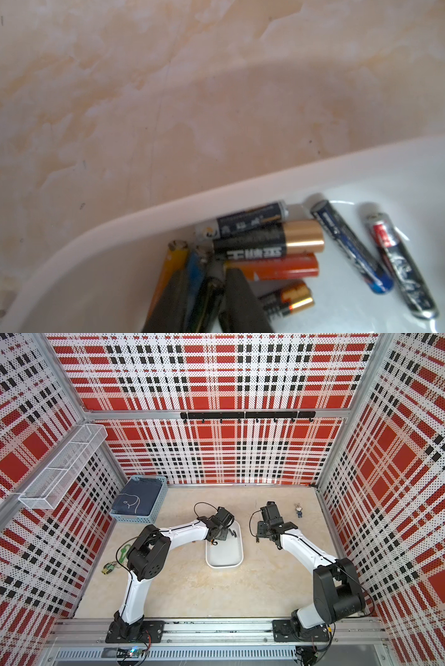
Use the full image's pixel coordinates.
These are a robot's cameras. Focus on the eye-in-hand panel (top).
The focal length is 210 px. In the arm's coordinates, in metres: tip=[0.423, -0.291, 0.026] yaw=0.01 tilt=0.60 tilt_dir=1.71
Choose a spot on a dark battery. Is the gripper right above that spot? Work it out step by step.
Dark battery: pixel (204, 303)
Spot straight below the gripper: (204, 279)
Gap right in the image ≈ 0.000 m
Gap up in the image ≈ -0.009 m
Image right, in the arm's axes = (cos(yaw), sin(yaw)) = (cos(0.01), sin(0.01)) = (1.000, 0.010)
Image up, in the arm's axes = (-sin(yaw), cos(yaw)) = (-0.010, 1.000)
Move = gap right * image right + gap up * image up = 0.000 * (1.000, 0.010) + (-0.009) * (-0.010, 1.000) = (0.000, -0.009) m
Target = tip + move = (0.423, -0.291) + (0.000, -0.009) = (0.423, -0.300) m
Length of the move = sqrt(0.000^2 + (-0.009)^2) = 0.009 m
Lined up (within 0.02 m)? 0.009 < 0.02, so yes
